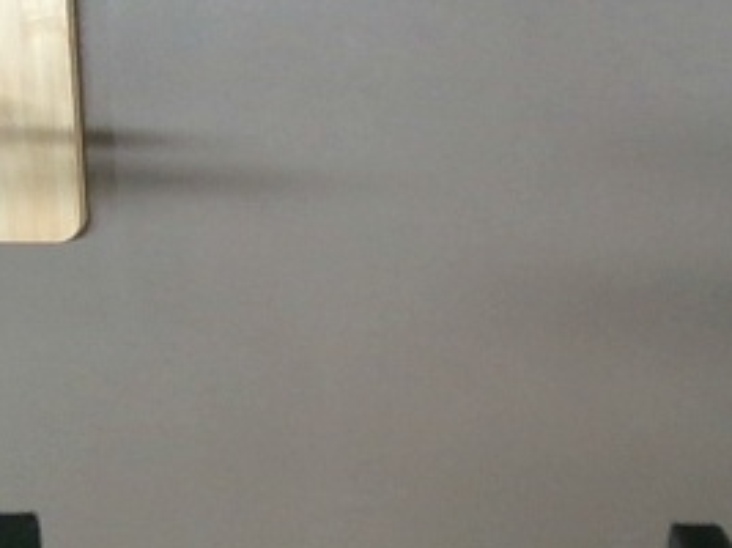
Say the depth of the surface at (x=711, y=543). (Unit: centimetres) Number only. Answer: 14.0
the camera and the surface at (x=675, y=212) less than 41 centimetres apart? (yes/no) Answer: no
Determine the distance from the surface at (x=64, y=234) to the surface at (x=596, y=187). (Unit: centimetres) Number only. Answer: 32.0
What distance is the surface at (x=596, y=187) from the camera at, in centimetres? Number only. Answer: 62.5
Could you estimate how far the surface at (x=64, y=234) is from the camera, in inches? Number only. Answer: 25.6
